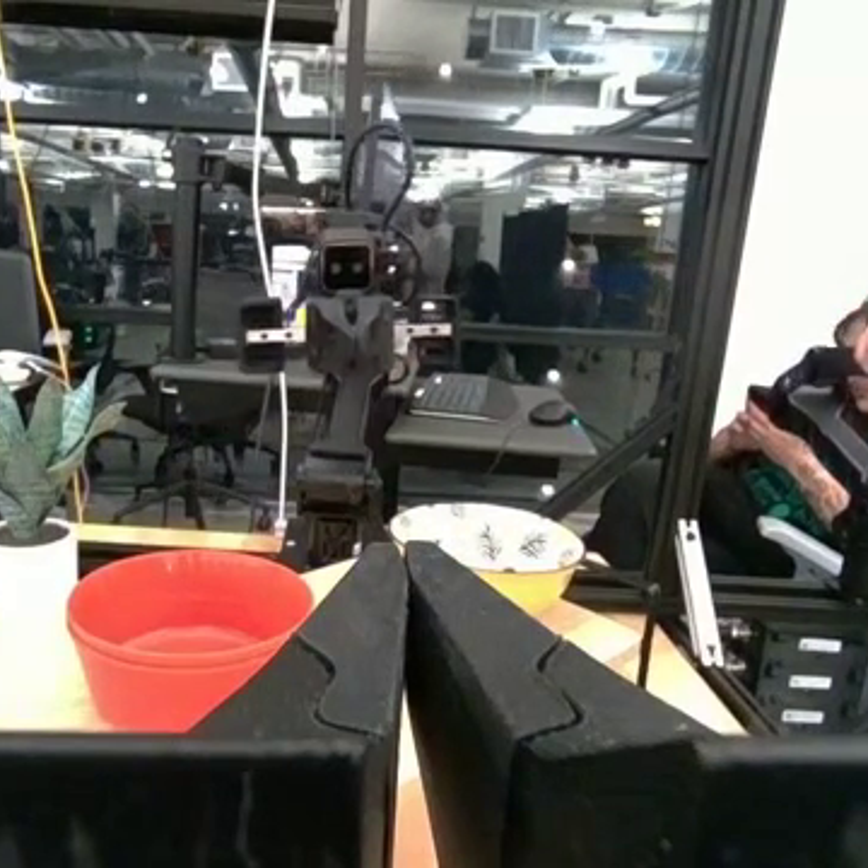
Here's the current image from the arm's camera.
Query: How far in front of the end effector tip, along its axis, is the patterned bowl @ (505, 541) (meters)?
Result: 0.383 meters
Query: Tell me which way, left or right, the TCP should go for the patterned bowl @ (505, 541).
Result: Right
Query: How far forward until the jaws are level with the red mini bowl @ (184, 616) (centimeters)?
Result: 28.7 centimeters
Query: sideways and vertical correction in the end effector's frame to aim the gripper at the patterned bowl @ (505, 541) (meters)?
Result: Right 0.107 meters, down 0.191 meters
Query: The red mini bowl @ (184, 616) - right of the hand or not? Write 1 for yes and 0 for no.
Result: 0
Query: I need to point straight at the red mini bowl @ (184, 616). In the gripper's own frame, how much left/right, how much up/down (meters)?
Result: Left 0.095 meters, down 0.190 meters
